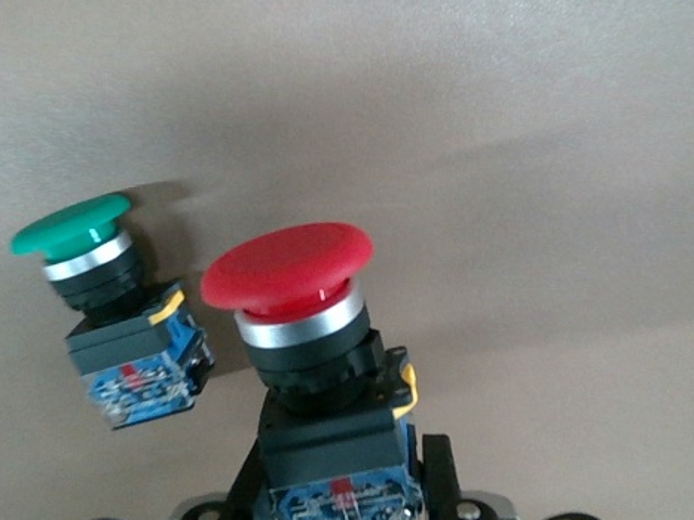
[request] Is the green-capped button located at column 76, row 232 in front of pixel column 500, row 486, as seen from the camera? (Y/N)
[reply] Y.
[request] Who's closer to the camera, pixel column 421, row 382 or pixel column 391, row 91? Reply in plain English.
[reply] Pixel column 391, row 91 is closer.
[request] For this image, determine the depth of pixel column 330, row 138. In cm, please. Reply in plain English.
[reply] Close to 20.4 cm.
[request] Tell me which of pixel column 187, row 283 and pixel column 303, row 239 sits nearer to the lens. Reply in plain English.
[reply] It's pixel column 303, row 239.
